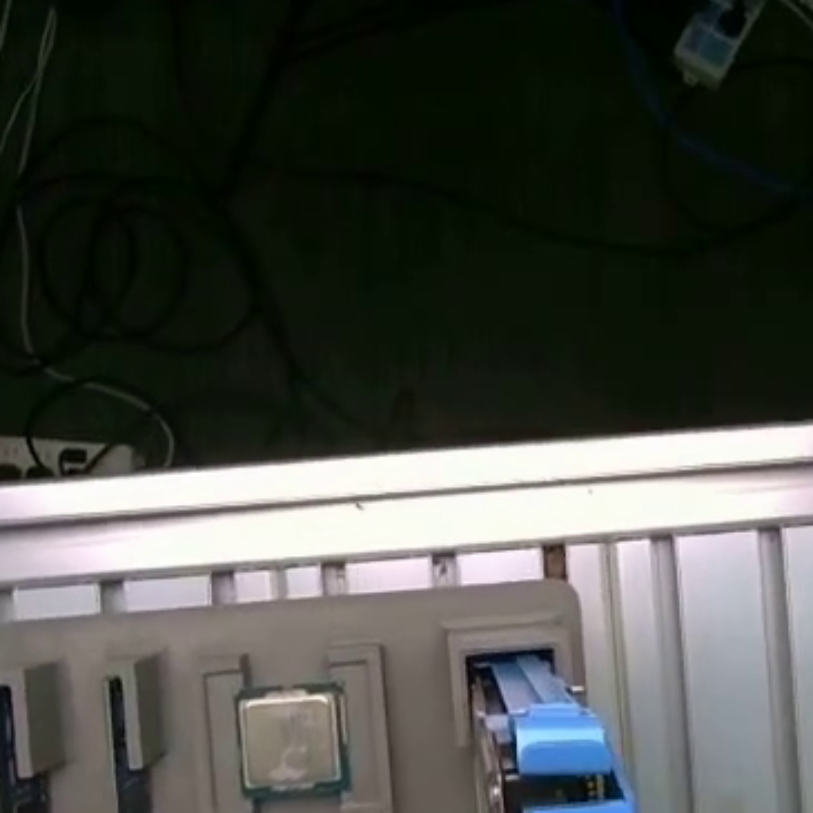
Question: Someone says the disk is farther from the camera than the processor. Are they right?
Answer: No

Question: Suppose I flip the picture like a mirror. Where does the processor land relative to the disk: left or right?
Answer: Right

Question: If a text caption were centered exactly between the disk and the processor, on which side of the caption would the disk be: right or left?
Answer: Right

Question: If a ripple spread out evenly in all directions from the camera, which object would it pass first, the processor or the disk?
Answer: The disk

